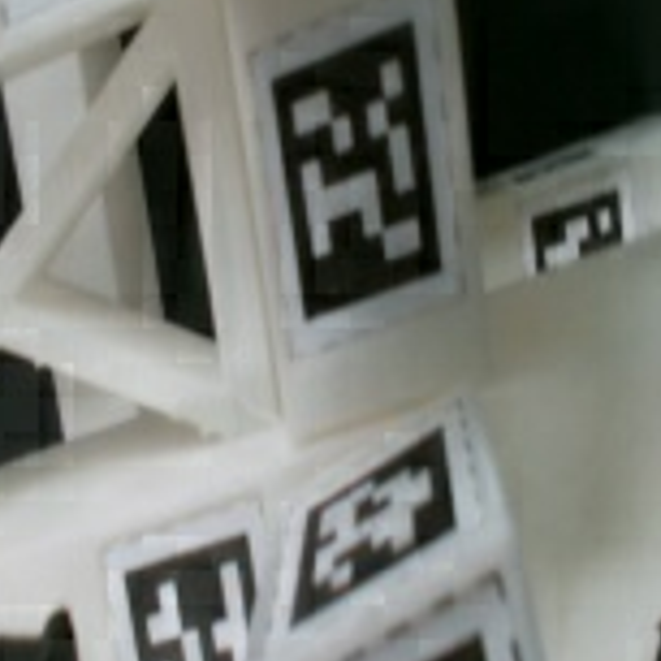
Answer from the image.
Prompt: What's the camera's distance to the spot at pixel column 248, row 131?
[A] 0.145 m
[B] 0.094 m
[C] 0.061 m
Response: B

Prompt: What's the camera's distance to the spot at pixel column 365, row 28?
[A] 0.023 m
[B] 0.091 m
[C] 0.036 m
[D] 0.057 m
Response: B

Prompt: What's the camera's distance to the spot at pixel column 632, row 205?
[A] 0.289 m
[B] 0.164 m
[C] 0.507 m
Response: B

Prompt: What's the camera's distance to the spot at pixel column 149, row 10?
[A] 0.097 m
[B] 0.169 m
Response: A

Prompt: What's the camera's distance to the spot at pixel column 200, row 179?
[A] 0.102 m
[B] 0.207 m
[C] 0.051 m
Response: A

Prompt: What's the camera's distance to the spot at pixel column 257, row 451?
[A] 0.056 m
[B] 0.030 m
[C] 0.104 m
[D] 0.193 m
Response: C

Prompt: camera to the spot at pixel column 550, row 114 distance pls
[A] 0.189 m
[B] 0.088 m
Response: A

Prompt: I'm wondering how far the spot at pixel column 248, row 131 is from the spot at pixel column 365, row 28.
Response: 0.018 m

